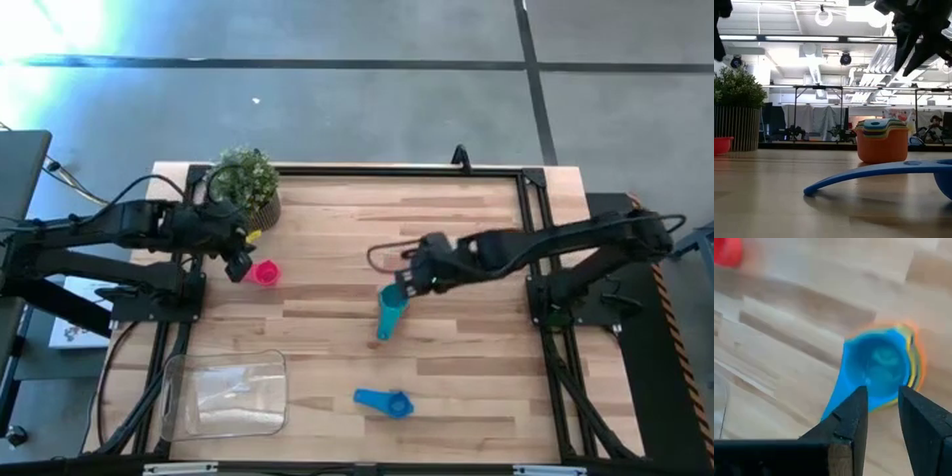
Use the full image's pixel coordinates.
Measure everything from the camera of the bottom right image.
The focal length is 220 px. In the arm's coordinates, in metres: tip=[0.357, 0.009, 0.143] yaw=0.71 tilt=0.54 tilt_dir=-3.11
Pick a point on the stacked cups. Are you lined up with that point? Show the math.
Stacked cups: pixel (884, 367)
Spot straight below the gripper: (922, 375)
Error right in the picture ≈ -0.037 m
Error up in the picture ≈ 0.006 m
Picture right, in the arm's axes = (cos(yaw), sin(yaw)) = (cos(0.71), sin(0.71)) = (0.758, 0.652)
Picture up, in the arm's axes = (-sin(yaw), cos(yaw)) = (-0.652, 0.758)
Move = error right · picture right + error up · picture up = -0.037 · (0.758, 0.652) + 0.006 · (-0.652, 0.758) = (-0.032, -0.020) m
Target = tip + move = (0.357, 0.009) + (-0.032, -0.020) = (0.325, -0.011) m
Length of the move = √((-0.032)² + (-0.020)²) = 0.038 m
Lined up (within 0.02 m)? 0.038 ≥ 0.02, so no
